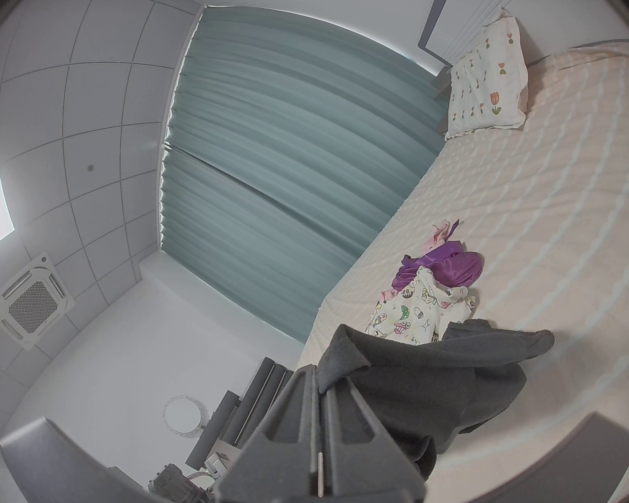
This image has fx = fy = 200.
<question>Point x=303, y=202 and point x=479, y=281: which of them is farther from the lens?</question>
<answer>point x=303, y=202</answer>
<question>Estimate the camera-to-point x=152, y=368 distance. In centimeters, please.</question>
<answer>186</answer>
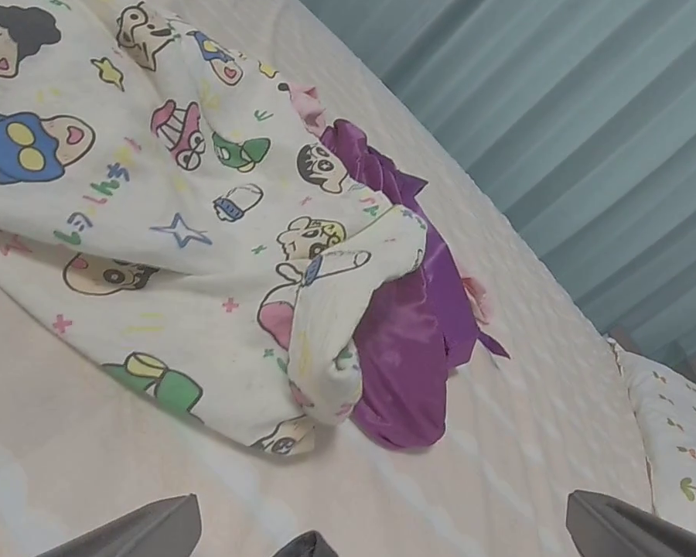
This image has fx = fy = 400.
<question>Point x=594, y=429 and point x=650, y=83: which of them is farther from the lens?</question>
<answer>point x=650, y=83</answer>
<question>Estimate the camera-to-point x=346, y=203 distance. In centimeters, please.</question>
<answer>23</answer>
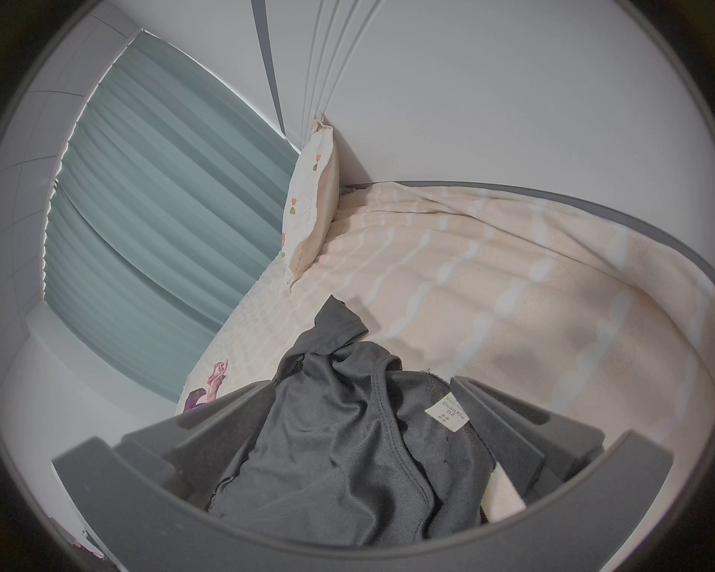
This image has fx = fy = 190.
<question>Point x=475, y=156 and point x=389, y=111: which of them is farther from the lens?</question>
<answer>point x=389, y=111</answer>
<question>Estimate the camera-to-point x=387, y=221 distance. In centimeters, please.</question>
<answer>37</answer>
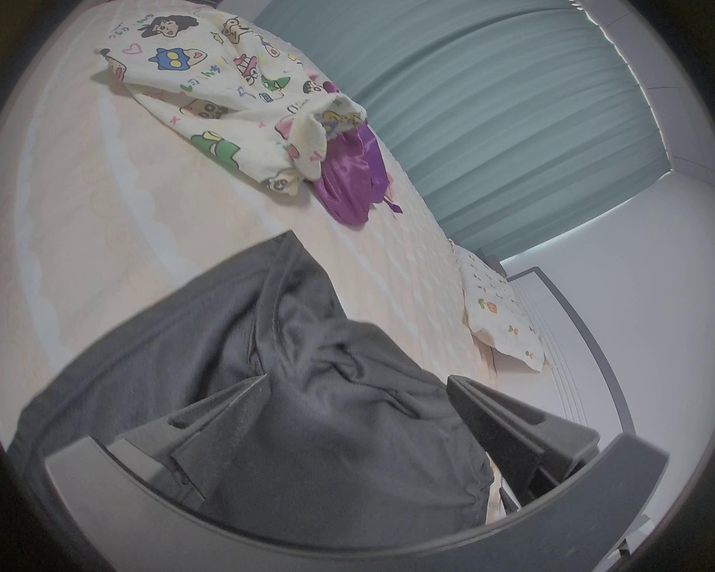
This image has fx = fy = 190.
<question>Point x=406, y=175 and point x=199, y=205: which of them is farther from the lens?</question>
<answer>point x=406, y=175</answer>
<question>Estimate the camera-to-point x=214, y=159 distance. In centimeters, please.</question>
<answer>11</answer>
